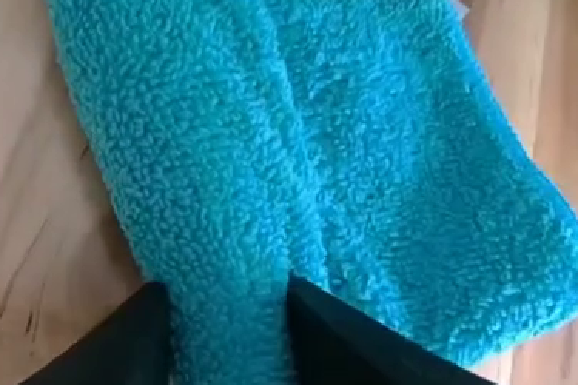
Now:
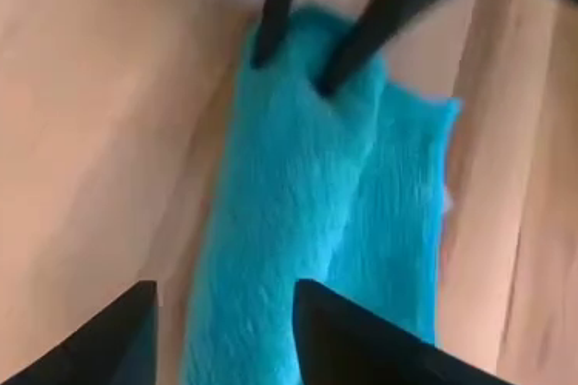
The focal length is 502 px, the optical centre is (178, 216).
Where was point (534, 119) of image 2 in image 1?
[539, 36]
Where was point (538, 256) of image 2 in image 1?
hidden
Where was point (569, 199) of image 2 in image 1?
out of view
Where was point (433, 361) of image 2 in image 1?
on the gripper
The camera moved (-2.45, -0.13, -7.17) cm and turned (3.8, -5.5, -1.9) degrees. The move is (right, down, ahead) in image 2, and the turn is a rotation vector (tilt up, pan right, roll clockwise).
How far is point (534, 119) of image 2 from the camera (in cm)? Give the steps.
Same point in image 1: (539, 36)
Lens distortion: too large to triangulate
Estimated depth ≈ 23.5 cm
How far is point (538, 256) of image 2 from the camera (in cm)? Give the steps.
Same point in image 1: hidden, so can't triangulate
Estimated depth ≈ 21.1 cm
